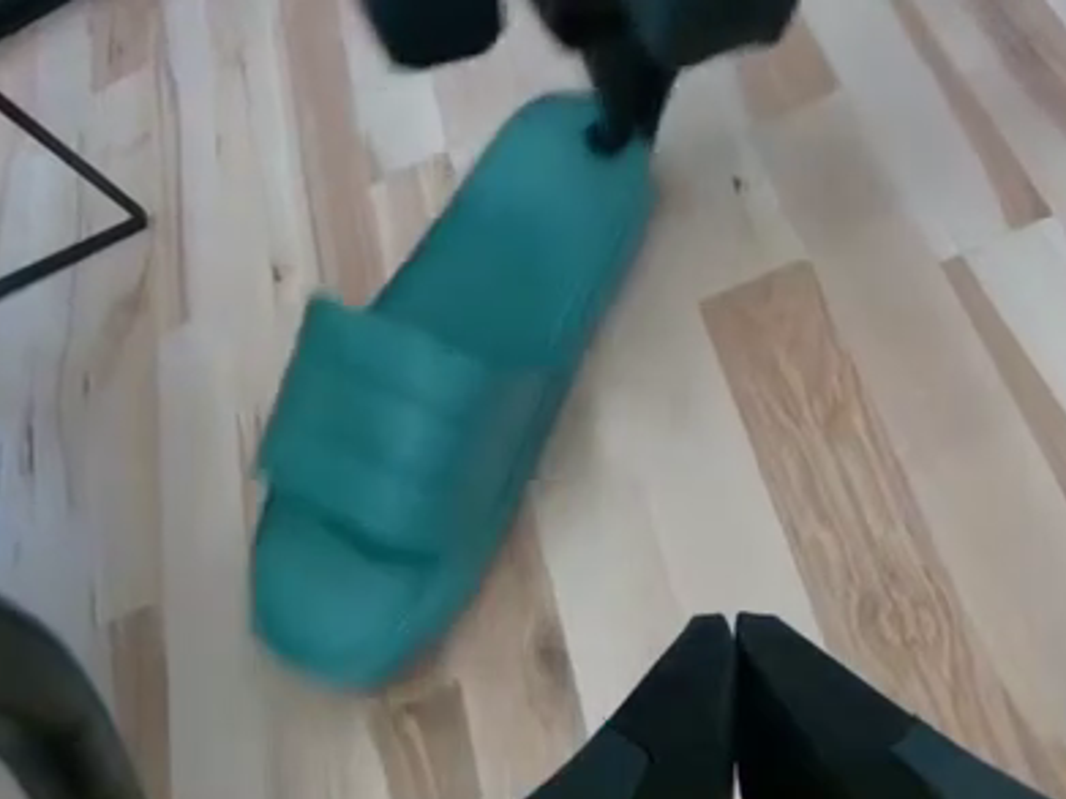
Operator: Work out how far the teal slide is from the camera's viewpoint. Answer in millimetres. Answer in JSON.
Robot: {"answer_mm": 284}
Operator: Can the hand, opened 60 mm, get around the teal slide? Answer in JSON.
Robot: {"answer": false}
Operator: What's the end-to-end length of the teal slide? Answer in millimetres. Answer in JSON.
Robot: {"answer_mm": 249}
